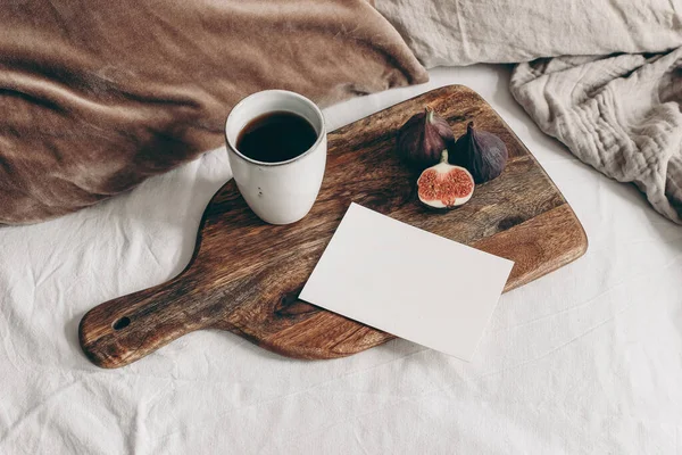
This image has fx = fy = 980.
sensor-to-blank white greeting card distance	810 millimeters
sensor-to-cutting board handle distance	787 millimeters
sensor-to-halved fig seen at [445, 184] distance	839 millimeters
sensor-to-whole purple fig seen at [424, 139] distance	844 millimeters
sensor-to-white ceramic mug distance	776 millimeters
